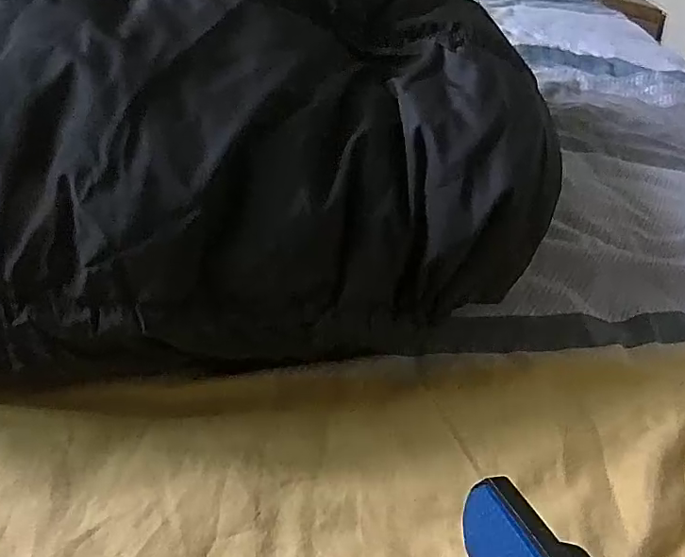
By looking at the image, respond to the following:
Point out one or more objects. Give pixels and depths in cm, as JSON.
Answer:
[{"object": "nightstand", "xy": [623, 0], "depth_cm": 158.6}, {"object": "bulky black puffer jacket", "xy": [113, 142], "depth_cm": 18.8}, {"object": "striped bedspread", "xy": [255, 519], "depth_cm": 21.0}]

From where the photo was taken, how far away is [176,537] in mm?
199

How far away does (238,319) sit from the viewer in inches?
8.39

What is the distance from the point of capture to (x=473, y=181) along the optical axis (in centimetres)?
22.1

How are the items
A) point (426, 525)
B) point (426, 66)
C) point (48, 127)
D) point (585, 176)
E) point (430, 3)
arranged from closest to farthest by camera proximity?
point (48, 127) < point (426, 525) < point (426, 66) < point (430, 3) < point (585, 176)

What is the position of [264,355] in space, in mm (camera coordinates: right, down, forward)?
(-31, 31, 234)

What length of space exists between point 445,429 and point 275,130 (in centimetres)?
14.7

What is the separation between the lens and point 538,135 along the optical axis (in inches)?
9.96

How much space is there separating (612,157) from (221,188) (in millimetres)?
387

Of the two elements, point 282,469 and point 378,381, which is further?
point 378,381

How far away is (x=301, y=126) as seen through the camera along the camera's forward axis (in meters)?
0.210

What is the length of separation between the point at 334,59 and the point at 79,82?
4.32 inches

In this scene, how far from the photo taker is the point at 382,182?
8.58 inches

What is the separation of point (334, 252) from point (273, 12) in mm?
118

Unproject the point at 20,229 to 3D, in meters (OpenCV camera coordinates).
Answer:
(-0.115, -0.019, 0.186)

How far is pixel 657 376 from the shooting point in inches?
11.26

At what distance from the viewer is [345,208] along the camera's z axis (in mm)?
212

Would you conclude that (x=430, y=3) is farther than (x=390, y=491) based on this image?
Yes
